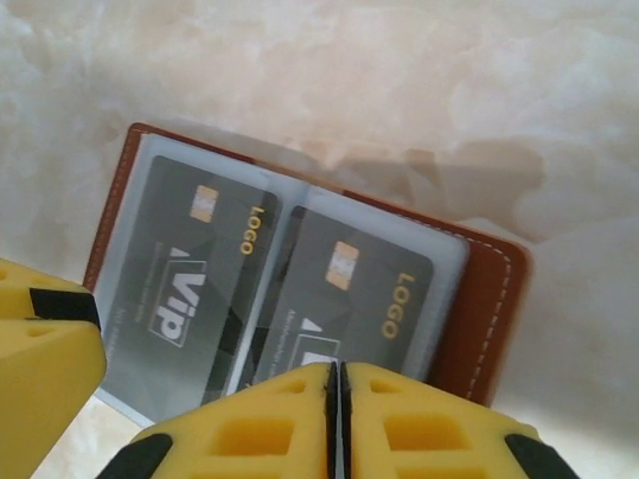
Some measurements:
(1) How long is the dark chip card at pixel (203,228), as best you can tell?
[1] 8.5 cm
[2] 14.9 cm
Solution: [1]
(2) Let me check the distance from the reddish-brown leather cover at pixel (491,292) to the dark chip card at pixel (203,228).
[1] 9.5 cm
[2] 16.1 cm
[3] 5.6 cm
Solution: [1]
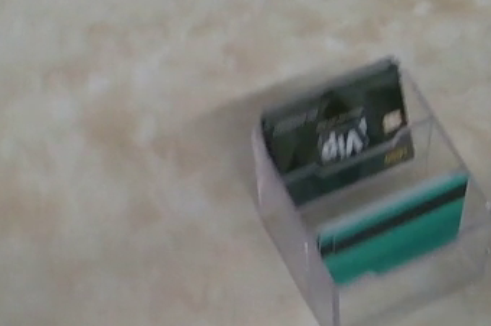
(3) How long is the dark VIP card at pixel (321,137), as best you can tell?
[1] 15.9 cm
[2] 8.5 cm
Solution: [2]
